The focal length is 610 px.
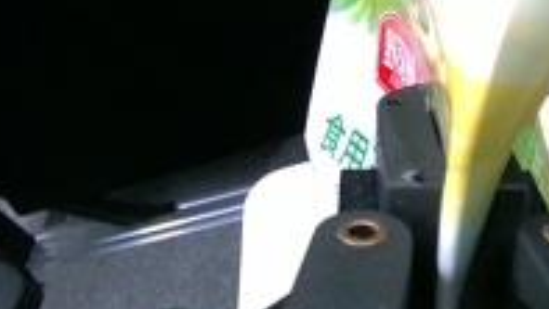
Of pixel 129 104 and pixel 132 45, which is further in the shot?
pixel 129 104

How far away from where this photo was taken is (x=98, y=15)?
0.911 meters

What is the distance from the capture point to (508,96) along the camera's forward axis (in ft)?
0.221

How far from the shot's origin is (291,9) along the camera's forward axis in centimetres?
88.0

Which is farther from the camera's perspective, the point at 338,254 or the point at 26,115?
the point at 26,115

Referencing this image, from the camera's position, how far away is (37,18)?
0.921 meters

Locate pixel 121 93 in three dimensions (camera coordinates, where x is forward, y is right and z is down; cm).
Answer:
(101.7, -24.1, -10.1)

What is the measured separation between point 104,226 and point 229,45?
58.6 cm

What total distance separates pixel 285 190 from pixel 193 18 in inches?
22.67

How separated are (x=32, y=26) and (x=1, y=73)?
0.112 meters

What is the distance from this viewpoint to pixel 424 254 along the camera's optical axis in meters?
0.080

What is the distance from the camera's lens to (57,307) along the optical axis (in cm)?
125.8

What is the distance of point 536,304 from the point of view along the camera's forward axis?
6.5 centimetres

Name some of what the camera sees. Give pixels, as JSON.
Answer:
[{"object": "pouch", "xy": [475, 34]}]

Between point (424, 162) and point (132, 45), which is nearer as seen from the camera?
point (424, 162)

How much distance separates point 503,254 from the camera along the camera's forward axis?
0.076m

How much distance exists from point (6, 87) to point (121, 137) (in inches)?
7.49

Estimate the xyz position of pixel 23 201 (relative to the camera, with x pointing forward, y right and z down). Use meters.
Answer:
(1.218, -0.456, 0.083)
